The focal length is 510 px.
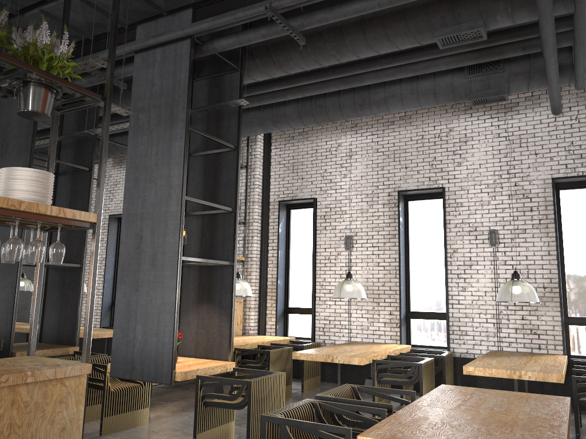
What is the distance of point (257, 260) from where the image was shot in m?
9.89

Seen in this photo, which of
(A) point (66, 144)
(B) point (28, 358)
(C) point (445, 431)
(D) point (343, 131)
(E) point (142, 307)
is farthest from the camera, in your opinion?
(D) point (343, 131)

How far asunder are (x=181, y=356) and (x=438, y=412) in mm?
3587

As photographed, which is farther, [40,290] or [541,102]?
[541,102]

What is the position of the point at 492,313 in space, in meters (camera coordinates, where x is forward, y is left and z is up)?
(7.87, -3.09, -1.62)

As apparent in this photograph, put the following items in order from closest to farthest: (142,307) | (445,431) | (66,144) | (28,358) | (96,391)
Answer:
1. (445,431)
2. (28,358)
3. (142,307)
4. (96,391)
5. (66,144)

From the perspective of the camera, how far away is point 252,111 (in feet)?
28.3

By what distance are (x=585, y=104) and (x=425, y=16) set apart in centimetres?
388

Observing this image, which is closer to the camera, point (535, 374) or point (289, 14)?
point (535, 374)

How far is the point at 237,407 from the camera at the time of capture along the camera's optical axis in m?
4.81

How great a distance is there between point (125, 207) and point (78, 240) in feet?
7.29

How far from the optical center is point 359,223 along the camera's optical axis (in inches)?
362

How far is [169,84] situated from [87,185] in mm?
2717

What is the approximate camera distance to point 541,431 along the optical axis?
2947mm

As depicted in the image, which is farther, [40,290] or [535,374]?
[535,374]

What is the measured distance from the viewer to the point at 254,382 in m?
4.68

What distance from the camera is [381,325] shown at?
8684 millimetres

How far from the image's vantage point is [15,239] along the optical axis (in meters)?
3.08

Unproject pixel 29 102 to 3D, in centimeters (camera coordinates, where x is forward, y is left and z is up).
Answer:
(337, 175, 71)

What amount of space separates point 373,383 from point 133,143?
162 inches

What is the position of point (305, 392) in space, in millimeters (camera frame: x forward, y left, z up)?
(7952, -193, -2885)

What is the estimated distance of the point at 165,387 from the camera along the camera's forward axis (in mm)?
8189

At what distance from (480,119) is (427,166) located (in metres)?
1.14
